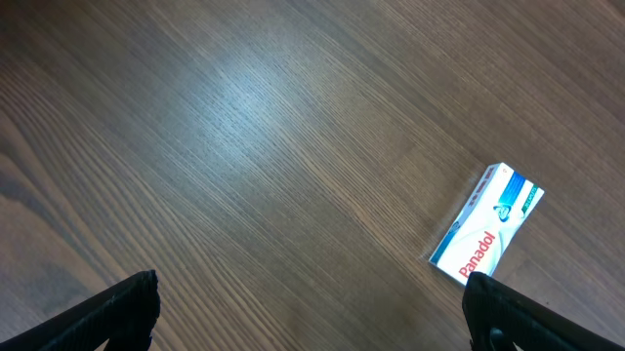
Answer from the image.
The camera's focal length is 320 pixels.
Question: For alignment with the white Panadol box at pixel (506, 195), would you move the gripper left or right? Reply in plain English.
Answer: For alignment with the white Panadol box at pixel (506, 195), the direction of travel is right.

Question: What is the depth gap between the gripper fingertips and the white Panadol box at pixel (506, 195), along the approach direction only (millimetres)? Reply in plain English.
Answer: For the fingertips to be even with the white Panadol box at pixel (506, 195), the arm must advance 191 millimetres.

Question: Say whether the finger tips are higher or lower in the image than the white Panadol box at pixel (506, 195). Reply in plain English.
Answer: The finger tips are lower in the image.

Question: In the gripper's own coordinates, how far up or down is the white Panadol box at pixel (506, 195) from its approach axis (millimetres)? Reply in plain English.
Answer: The up/down offset of the white Panadol box at pixel (506, 195) from the tool axis, in the gripper's frame, is 77 millimetres down.

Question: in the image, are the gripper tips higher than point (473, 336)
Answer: Yes.

